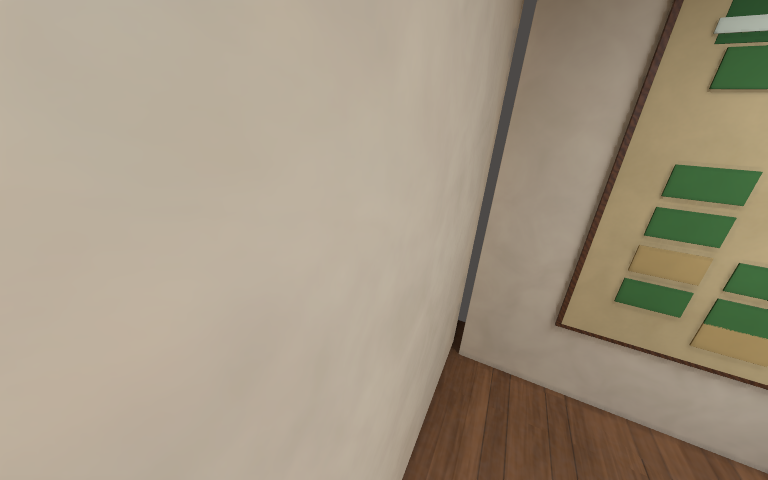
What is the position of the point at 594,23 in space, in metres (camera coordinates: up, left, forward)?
(1.149, -1.117, 1.429)

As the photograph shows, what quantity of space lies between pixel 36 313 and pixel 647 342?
8.244 feet

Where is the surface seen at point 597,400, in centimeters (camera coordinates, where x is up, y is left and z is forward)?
(-118.8, -158.1, 199.3)

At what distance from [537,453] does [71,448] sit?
2.25m

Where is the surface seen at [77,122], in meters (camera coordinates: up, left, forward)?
(0.059, 0.153, 0.134)

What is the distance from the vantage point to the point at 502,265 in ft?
6.60

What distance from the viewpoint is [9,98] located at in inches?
4.54

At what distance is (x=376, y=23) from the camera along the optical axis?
13.37 inches

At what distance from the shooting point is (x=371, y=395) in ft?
2.17

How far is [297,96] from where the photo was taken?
253 millimetres

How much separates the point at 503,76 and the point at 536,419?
7.418 ft

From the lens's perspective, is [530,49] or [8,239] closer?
[8,239]

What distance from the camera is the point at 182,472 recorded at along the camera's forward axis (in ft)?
0.76

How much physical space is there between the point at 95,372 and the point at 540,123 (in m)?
2.04

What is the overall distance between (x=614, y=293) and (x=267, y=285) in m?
2.17

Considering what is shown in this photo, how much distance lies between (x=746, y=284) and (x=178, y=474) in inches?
95.24

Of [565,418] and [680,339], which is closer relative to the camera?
[680,339]

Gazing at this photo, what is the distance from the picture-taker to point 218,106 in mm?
192

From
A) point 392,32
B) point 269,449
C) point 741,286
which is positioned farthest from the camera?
point 741,286

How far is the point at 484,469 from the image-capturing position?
1.57 meters

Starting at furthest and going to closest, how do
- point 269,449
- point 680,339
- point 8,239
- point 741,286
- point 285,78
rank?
1. point 680,339
2. point 741,286
3. point 269,449
4. point 285,78
5. point 8,239

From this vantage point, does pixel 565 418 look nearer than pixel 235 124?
No

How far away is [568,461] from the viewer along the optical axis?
1648 millimetres
